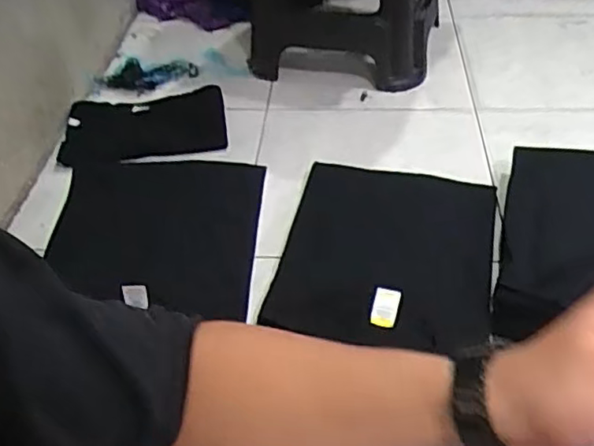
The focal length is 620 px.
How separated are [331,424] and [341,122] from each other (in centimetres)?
101.5

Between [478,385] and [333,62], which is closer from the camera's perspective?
[478,385]

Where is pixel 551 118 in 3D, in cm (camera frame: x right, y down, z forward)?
(49.3, -20.2, 120.1)

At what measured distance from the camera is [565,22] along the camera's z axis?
5.318 feet

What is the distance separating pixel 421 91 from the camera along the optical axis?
1.348 m

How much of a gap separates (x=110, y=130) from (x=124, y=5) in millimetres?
522

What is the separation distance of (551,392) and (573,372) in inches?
0.52

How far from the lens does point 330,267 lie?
0.943 m

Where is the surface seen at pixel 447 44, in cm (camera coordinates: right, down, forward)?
(36.9, -43.7, 152.1)

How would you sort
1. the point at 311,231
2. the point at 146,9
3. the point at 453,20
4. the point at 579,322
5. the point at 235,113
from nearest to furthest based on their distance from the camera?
1. the point at 579,322
2. the point at 311,231
3. the point at 235,113
4. the point at 453,20
5. the point at 146,9

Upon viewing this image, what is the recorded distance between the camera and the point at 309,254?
3.248ft

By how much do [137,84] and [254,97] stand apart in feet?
1.035

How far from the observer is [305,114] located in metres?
1.337

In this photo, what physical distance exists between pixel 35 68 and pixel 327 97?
60.5cm

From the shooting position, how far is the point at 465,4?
66.40 inches

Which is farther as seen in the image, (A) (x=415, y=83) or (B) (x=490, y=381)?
(A) (x=415, y=83)

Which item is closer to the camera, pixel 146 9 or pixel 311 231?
pixel 311 231

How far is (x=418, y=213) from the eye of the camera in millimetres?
969

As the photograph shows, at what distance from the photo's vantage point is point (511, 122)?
1.218 meters

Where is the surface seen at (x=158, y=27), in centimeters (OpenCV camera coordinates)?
(-41.4, -58.4, 186.2)

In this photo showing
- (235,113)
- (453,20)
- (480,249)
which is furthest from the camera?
(453,20)

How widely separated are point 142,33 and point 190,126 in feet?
2.161

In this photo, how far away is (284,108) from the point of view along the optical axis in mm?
1362
